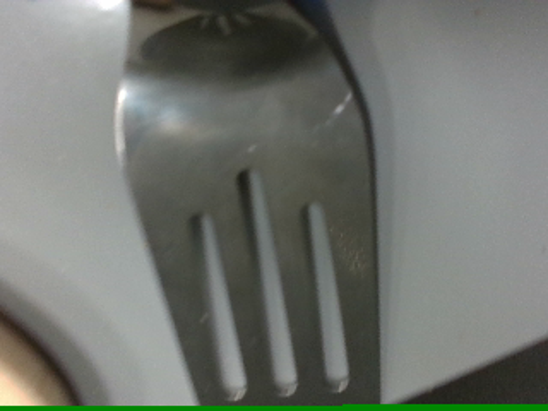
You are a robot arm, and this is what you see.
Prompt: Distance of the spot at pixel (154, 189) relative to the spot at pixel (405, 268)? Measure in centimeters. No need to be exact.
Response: About 5 cm.

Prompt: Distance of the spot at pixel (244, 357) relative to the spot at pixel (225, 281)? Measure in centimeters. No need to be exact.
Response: About 2 cm.

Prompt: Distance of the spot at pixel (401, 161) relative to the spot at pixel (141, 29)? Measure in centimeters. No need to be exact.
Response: About 5 cm.

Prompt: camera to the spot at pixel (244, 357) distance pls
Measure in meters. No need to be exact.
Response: About 0.11 m.

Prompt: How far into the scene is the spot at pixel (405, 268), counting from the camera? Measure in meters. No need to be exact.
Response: About 0.11 m.

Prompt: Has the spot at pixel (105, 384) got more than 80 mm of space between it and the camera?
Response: Yes.

